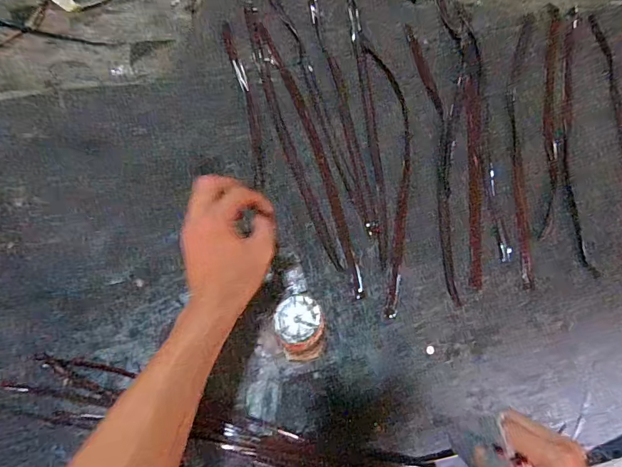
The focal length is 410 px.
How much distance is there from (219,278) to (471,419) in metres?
0.39

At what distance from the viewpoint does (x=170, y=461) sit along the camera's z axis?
31.9 cm

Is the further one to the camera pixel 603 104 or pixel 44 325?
pixel 603 104

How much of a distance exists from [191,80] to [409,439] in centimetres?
61.6

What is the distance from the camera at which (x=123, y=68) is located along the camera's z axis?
67.6cm

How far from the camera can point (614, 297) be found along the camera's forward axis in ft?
1.84

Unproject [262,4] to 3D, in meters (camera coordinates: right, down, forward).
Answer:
(-0.082, -0.395, 0.721)

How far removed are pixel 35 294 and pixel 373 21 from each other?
2.122 ft

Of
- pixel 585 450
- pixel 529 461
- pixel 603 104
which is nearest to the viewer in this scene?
pixel 529 461

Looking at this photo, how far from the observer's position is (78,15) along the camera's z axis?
2.303 feet

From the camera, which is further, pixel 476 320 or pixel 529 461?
pixel 476 320

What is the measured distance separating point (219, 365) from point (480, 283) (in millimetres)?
376

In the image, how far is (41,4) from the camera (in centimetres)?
70.3

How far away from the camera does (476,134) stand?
2.075 ft

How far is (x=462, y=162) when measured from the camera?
61.9cm

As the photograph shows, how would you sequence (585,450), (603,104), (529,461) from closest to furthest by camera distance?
(529,461)
(585,450)
(603,104)

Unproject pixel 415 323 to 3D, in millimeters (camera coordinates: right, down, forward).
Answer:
(148, 127, 566)

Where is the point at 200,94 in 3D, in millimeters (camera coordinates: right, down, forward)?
(-168, -215, 654)

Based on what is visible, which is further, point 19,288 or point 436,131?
point 436,131

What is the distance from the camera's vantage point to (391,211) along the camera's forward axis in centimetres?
60.6

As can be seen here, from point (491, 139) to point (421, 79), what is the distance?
15.0 centimetres

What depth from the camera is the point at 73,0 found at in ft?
2.32

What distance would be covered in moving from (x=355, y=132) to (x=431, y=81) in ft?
0.52
